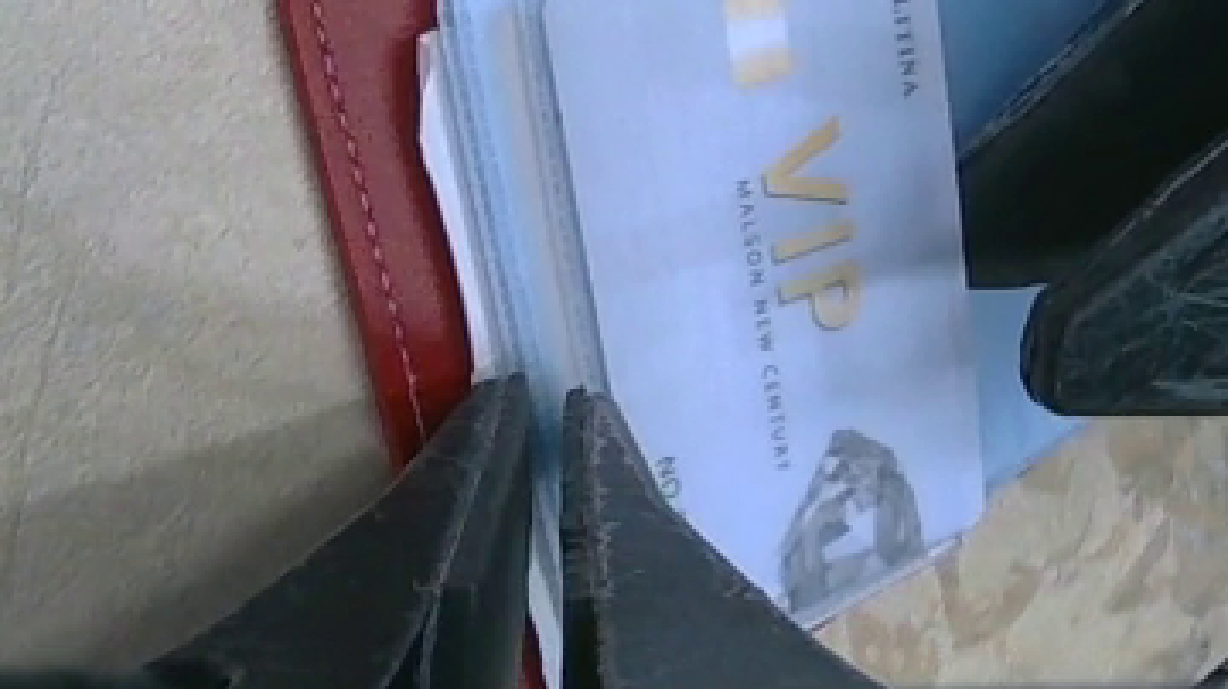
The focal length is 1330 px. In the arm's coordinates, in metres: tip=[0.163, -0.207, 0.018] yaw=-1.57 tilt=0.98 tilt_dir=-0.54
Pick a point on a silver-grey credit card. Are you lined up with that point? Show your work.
Silver-grey credit card: at (779, 271)
Where the gripper would land if lowered vertically: (502, 403)
Error right in the picture ~ 0.031 m
Error up in the picture ~ 0.015 m
Picture right, in the arm's axes = (cos(yaw), sin(yaw)) = (cos(-1.57), sin(-1.57)) = (0.001, -1.000)
Picture up, in the arm's axes = (-sin(yaw), cos(yaw)) = (1.000, 0.001)
Move = error right * picture right + error up * picture up = 0.031 * (0.001, -1.000) + 0.015 * (1.000, 0.001) = (0.015, -0.031) m
Goal = tip + move = (0.163, -0.207) + (0.015, -0.031) = (0.178, -0.238) m
Length of the move = sqrt(0.015**2 + (-0.031)**2) = 0.034 m
Lined up (within 0.02 m)? 0.034 >= 0.02, so no
